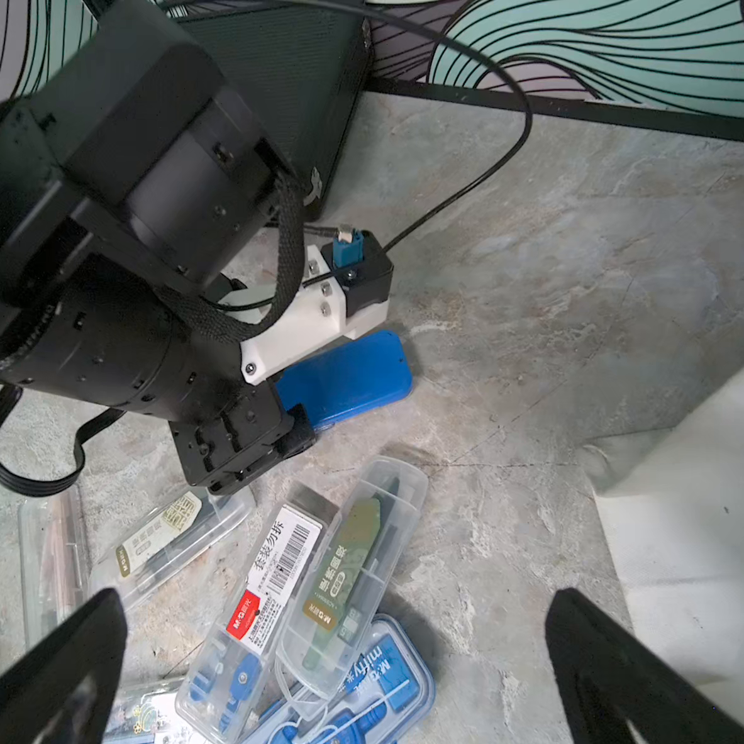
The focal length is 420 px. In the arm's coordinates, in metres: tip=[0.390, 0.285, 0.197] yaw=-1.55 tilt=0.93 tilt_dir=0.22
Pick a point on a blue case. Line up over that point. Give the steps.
Blue case: at (353, 378)
Going straight down, the gripper lands at: (409, 597)
Offset right in the image ≈ -0.028 m
Offset up in the image ≈ 0.134 m
Image right, in the arm's axes = (cos(yaw), sin(yaw)) = (cos(-1.55), sin(-1.55)) = (0.021, -1.000)
Image up, in the arm's axes = (-sin(yaw), cos(yaw)) = (1.000, 0.021)
Move = offset right × image right + offset up × image up = -0.028 × (0.021, -1.000) + 0.134 × (1.000, 0.021) = (0.133, 0.031) m
Target = tip + move = (0.390, 0.285) + (0.133, 0.031) = (0.523, 0.316) m
Length of the move = √(0.133² + 0.031²) = 0.137 m
Lined up already (within 0.02 m)? 0.137 ≥ 0.02, so no
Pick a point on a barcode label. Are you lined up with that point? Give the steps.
Barcode label: at (294, 533)
Going straight down, the gripper lands at: (409, 597)
Offset right in the image ≈ -0.069 m
Offset up in the image ≈ 0.035 m
Image right, in the arm's axes = (cos(yaw), sin(yaw)) = (cos(-1.55), sin(-1.55)) = (0.021, -1.000)
Image up, in the arm's axes = (-sin(yaw), cos(yaw)) = (1.000, 0.021)
Move = offset right × image right + offset up × image up = -0.069 × (0.021, -1.000) + 0.035 × (1.000, 0.021) = (0.034, 0.070) m
Target = tip + move = (0.390, 0.285) + (0.034, 0.070) = (0.424, 0.355) m
Length of the move = √(0.034² + 0.070²) = 0.078 m
Lined up (within 0.02 m)? 0.078 ≥ 0.02, so no
